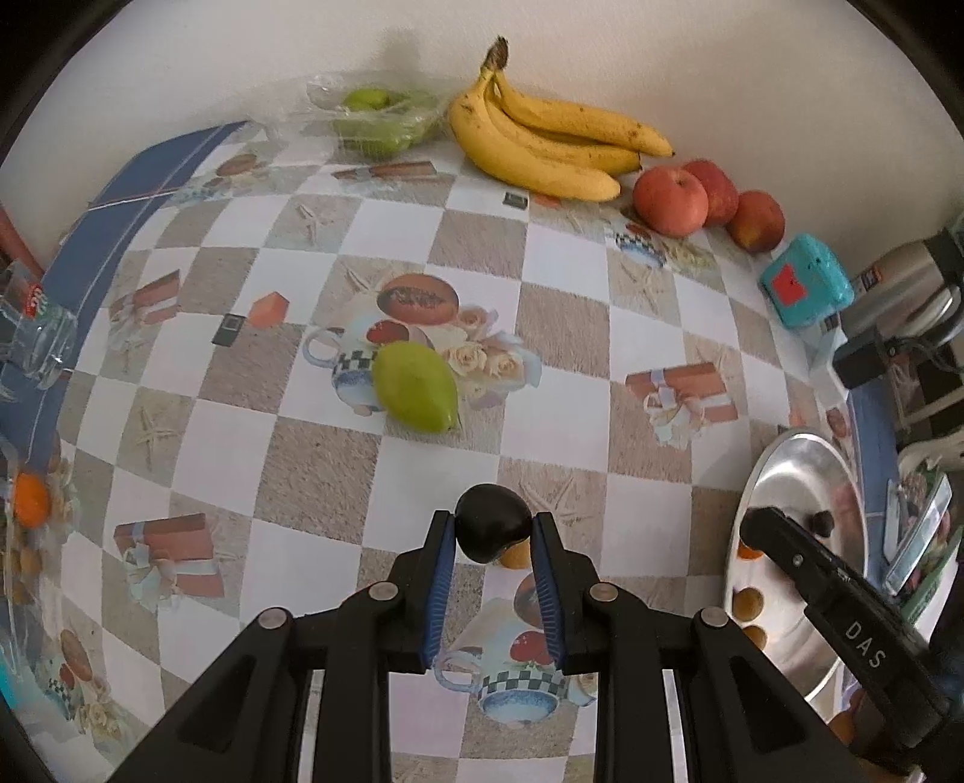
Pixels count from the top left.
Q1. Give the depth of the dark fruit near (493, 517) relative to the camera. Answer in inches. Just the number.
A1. 4.5

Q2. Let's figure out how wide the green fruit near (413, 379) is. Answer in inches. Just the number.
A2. 1.6

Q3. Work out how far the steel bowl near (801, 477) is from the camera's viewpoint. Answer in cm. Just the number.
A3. 23.5

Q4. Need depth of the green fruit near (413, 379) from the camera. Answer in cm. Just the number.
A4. 17.5

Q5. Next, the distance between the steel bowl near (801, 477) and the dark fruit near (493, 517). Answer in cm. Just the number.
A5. 29.9

